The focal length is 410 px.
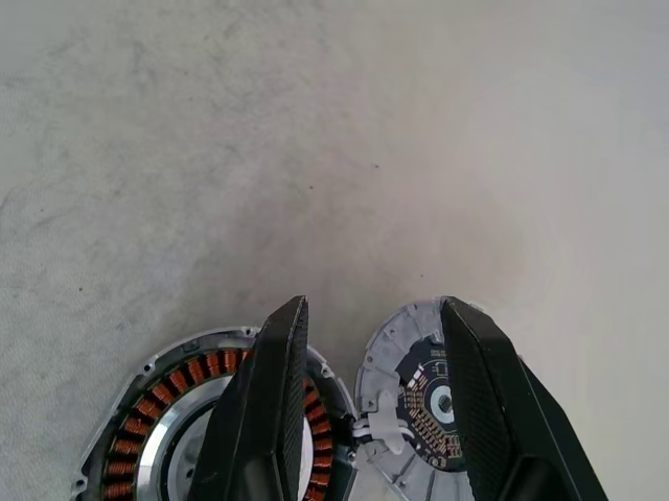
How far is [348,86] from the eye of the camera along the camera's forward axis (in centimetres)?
22.9

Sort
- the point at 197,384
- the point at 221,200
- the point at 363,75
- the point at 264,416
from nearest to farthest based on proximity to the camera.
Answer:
the point at 264,416, the point at 197,384, the point at 221,200, the point at 363,75

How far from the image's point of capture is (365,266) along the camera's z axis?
0.661 ft

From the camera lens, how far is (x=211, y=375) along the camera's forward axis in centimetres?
12.8

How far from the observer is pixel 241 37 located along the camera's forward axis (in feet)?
0.66

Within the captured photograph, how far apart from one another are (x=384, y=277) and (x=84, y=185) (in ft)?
0.44

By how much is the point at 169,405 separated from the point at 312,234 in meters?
0.10

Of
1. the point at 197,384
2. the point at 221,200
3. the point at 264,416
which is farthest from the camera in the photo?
the point at 221,200

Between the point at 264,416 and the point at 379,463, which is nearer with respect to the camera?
the point at 264,416

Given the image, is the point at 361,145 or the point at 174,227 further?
the point at 361,145

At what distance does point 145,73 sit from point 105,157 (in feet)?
0.14

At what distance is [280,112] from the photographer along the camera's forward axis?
201mm

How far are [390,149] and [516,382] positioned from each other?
7.07 inches

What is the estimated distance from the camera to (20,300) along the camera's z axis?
130 millimetres

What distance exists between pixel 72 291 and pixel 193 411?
59 mm

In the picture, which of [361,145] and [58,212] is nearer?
[58,212]

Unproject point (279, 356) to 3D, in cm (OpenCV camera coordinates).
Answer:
(-0.9, 2.0, 7.5)

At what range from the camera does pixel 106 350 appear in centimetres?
13.7

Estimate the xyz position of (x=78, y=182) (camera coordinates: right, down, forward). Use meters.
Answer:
(-0.089, -0.023, 0.147)

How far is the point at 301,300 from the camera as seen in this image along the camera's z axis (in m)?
0.10

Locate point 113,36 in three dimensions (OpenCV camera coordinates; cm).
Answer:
(-8.7, -8.5, 16.6)

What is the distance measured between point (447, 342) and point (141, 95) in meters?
0.15

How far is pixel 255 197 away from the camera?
181 mm
